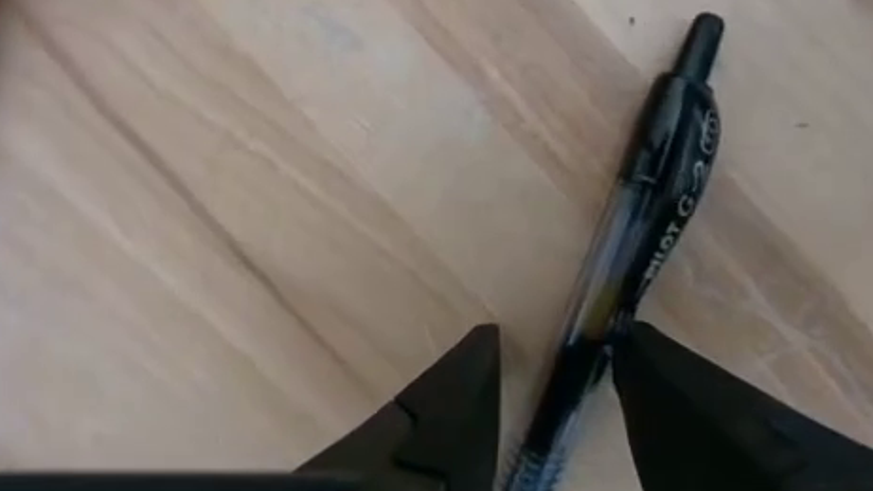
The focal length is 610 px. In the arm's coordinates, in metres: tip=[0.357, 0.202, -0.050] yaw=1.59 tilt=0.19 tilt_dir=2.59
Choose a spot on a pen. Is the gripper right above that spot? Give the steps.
Pen: pixel (639, 258)
Spot straight below the gripper: (560, 346)
Gap right in the picture ≈ 0.012 m
Gap up in the picture ≈ 0.017 m
Picture right, in the arm's axes = (cos(yaw), sin(yaw)) = (cos(1.59), sin(1.59)) = (-0.019, 1.000)
Picture up, in the arm's axes = (-sin(yaw), cos(yaw)) = (-1.000, -0.019)
Move = gap right × picture right + gap up × picture up = 0.012 × (-0.019, 1.000) + 0.017 × (-1.000, -0.019) = (-0.017, 0.012) m
Target = tip + move = (0.357, 0.202) + (-0.017, 0.012) = (0.340, 0.214) m
Length of the move = √((-0.017)² + 0.012²) = 0.021 m
Lined up (within 0.02 m)? 0.021 ≥ 0.02, so no
